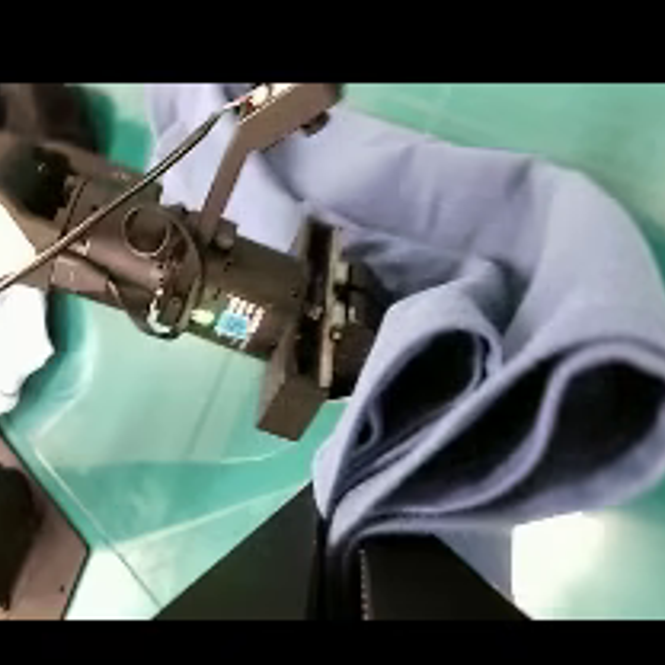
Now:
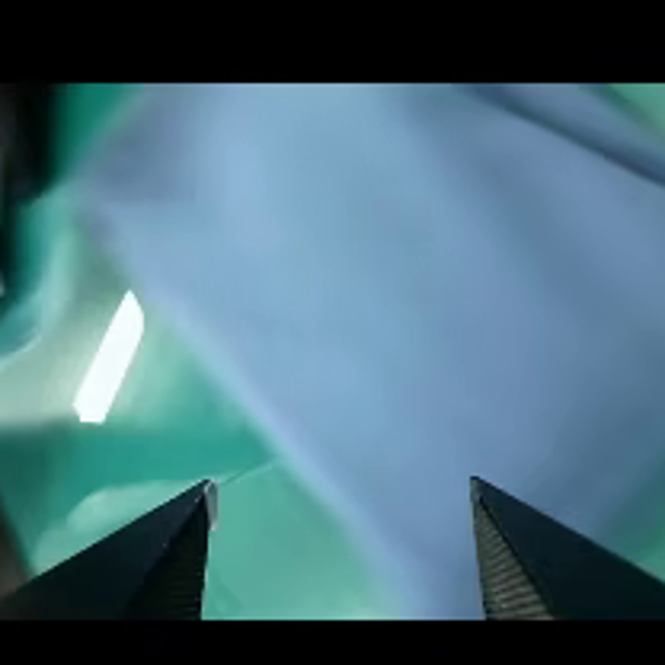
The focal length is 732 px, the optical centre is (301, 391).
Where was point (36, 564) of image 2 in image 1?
[84, 531]
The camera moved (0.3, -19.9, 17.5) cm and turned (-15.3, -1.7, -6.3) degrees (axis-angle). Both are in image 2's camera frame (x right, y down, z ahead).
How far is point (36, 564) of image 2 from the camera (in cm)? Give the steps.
Match in image 1: (84, 531)
Lens distortion: small
Without the rotation = (84, 531) rotated by (15.3, 1.7, 6.3) degrees = (107, 311)
Disparity in y = 311 − 564 = -253 px
Pixels from centre = 311 − 391 = -80 px
Depth = (focal length × move down − pixels from centre × move ahead) / disparity = (732 × (-19.9) − (-80) × 17.5) / (-253) = (-14566.8 − (-1400)) / (-253) = -13166.8 / (-253) = 52.0 cm
